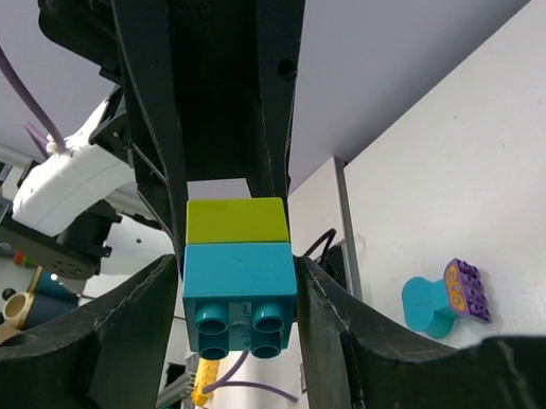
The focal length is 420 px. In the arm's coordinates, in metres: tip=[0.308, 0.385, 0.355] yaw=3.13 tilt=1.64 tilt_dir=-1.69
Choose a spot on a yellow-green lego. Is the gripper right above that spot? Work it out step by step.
Yellow-green lego: at (228, 220)
Spot straight below the gripper: right of the image
Error right in the image ≈ 0.019 m (measured parallel to the ground, though from here the point appears left of the landing spot)
Error up in the image ≈ -0.003 m
Image right, in the arm's axes = (cos(yaw), sin(yaw)) = (cos(3.13), sin(3.13)) = (-1.000, 0.012)
Image up, in the arm's axes = (-sin(yaw), cos(yaw)) = (-0.012, -1.000)
Move = error right · image right + error up · image up = 0.019 · (-1.000, 0.012) + (-0.003) · (-0.012, -1.000) = (-0.019, 0.003) m
New position = tip + move = (0.308, 0.385) + (-0.019, 0.003) = (0.289, 0.388) m
Length of the move = √((-0.019)² + 0.003²) = 0.019 m
Lined up (within 0.02 m)? 0.019 < 0.02, so yes
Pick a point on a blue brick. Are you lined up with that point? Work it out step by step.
Blue brick: at (240, 291)
Spot straight below the gripper: right of the image
Error right in the image ≈ 0.021 m (measured parallel to the ground, though from here the point appears left of the landing spot)
Error up in the image ≈ -0.029 m
Image right, in the arm's axes = (cos(yaw), sin(yaw)) = (cos(3.13), sin(3.13)) = (-1.000, 0.012)
Image up, in the arm's axes = (-sin(yaw), cos(yaw)) = (-0.012, -1.000)
Move = error right · image right + error up · image up = 0.021 · (-1.000, 0.012) + (-0.029) · (-0.012, -1.000) = (-0.021, 0.029) m
New position = tip + move = (0.308, 0.385) + (-0.021, 0.029) = (0.287, 0.414) m
Length of the move = √((-0.021)² + 0.029²) = 0.036 m
Lined up (within 0.02 m)? 0.036 ≥ 0.02, so no
